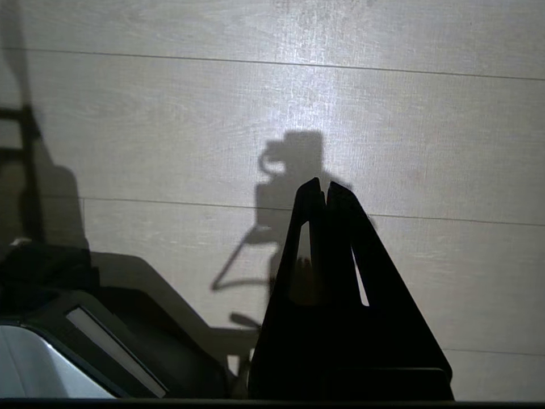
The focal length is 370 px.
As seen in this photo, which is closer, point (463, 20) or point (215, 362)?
point (463, 20)

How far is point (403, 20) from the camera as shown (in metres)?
0.46

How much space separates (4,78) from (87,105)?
115 millimetres

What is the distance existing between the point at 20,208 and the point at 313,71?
0.45 m

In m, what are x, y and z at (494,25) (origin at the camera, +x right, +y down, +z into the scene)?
(0.287, -0.233, 0.454)

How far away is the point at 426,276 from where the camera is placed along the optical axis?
0.51 meters

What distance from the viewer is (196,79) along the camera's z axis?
0.49 meters

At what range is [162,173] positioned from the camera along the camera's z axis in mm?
516

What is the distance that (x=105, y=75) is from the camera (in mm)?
502

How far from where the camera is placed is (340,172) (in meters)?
0.50

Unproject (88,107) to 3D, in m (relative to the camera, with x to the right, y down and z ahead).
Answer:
(-0.248, -0.132, 0.510)

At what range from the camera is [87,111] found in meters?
0.51

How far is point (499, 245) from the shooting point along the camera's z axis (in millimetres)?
496

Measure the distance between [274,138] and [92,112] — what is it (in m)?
0.25

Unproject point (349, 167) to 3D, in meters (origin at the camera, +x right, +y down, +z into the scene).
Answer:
(0.105, -0.051, 0.496)

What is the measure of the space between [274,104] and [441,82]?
8.82 inches

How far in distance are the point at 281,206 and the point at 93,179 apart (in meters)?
0.26

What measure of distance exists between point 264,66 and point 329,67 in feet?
0.28

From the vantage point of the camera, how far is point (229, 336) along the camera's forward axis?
21.51 inches
